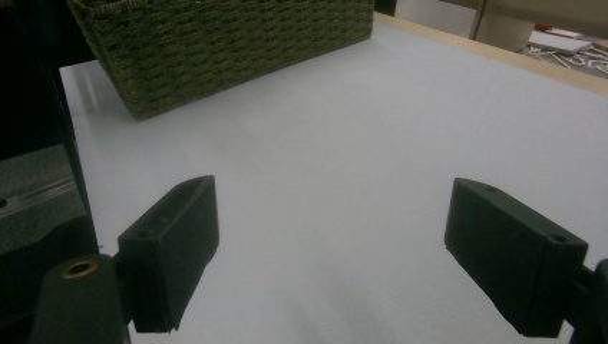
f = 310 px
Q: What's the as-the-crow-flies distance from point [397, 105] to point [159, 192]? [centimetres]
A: 26 cm
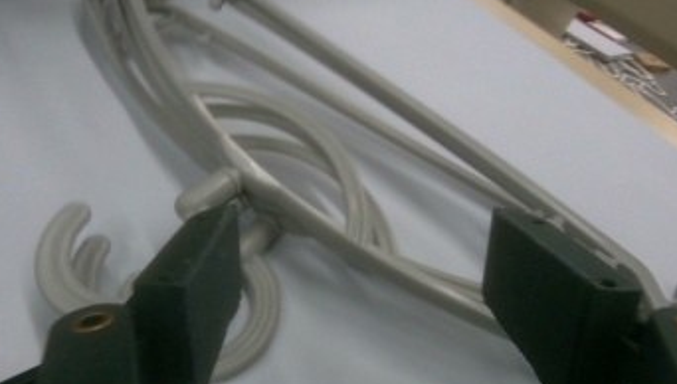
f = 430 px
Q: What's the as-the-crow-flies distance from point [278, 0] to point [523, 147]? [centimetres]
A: 23 cm
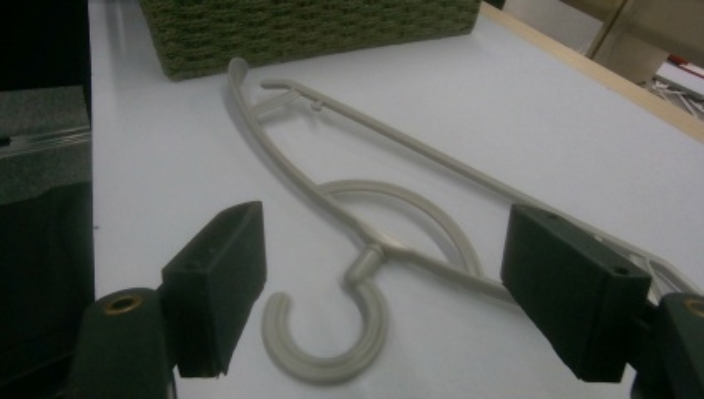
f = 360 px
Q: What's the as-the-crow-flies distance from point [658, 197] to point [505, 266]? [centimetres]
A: 26 cm
